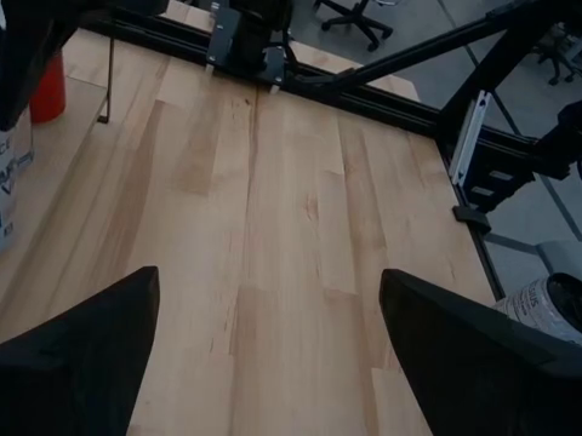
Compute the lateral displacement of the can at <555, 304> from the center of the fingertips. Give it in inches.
Right 8.5 inches
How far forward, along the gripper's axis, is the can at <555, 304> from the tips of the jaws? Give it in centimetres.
15.1 centimetres
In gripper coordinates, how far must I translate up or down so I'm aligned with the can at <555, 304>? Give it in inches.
Down 3.9 inches
